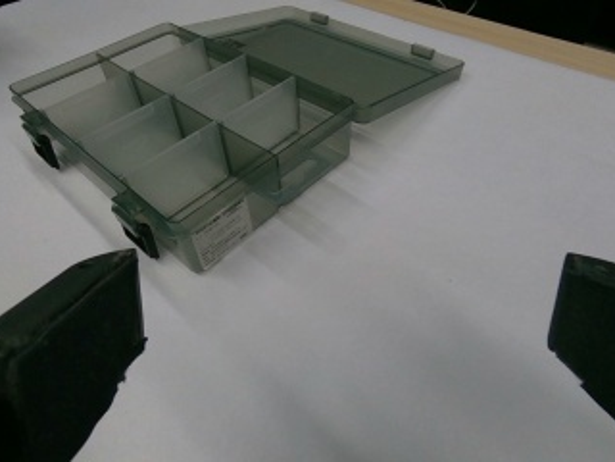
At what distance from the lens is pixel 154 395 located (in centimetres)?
17.7

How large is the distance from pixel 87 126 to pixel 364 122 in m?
0.184

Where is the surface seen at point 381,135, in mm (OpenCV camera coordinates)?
(51, -66, 291)

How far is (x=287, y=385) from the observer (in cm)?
17.8

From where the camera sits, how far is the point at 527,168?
0.853ft

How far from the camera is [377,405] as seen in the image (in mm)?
171

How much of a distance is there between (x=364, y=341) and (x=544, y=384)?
0.075 m

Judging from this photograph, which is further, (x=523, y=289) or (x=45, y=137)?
(x=45, y=137)

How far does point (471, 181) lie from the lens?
256 mm

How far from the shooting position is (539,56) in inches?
13.68

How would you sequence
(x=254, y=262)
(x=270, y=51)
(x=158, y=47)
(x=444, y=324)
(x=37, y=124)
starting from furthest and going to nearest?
(x=270, y=51), (x=158, y=47), (x=37, y=124), (x=254, y=262), (x=444, y=324)

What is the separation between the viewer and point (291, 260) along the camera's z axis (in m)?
0.223

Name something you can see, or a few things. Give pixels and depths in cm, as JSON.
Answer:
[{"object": "white label", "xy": [220, 231], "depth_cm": 21.1}]

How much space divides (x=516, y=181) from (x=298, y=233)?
0.136 m

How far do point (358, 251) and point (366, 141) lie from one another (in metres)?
0.097

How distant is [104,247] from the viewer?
0.769ft

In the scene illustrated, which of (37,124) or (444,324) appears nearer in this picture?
(444,324)

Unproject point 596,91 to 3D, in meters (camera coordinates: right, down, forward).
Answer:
(0.214, -0.103, 0.309)
